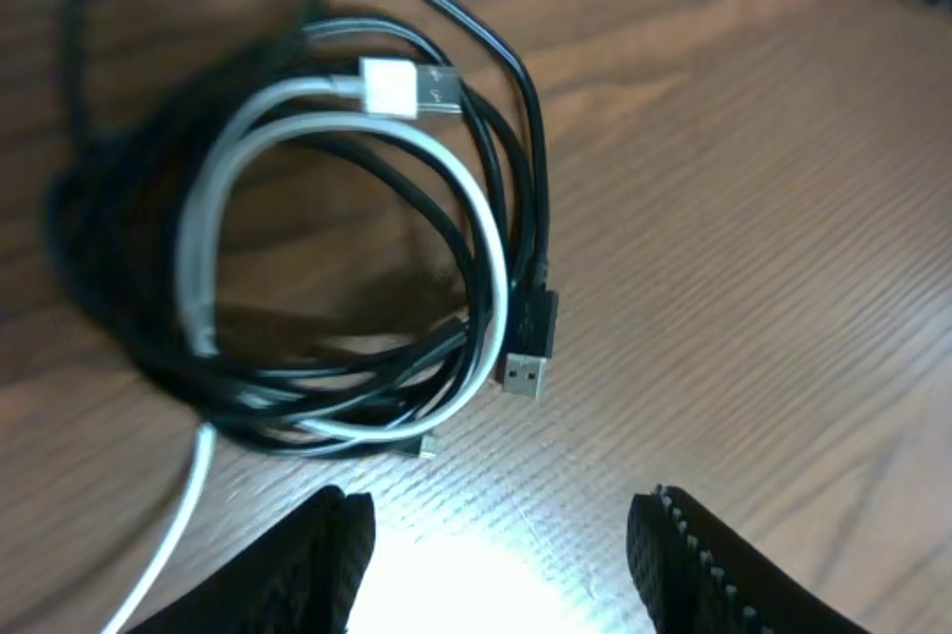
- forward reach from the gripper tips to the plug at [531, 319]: 86 millimeters
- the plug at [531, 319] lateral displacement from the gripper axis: 9 millimeters right
